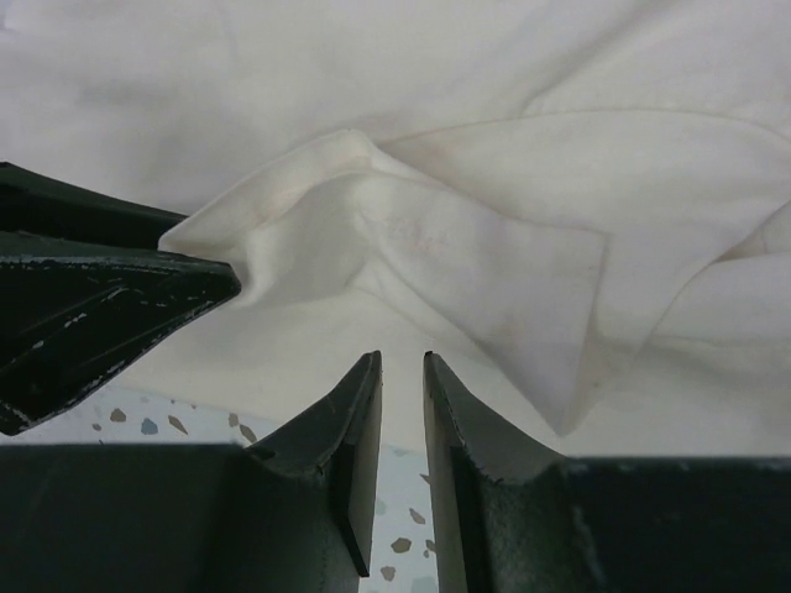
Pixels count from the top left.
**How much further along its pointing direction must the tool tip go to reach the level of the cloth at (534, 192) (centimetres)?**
Approximately 6.9 cm

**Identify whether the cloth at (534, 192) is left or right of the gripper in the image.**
Right

